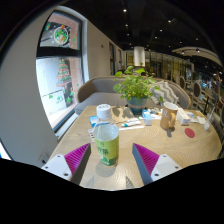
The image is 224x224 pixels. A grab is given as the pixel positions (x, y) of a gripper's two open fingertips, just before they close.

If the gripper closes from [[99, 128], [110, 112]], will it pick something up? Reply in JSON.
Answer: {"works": true}

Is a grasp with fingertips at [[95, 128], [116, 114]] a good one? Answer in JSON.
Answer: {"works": true}

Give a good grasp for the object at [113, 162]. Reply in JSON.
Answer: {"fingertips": [[93, 115], [120, 121]]}

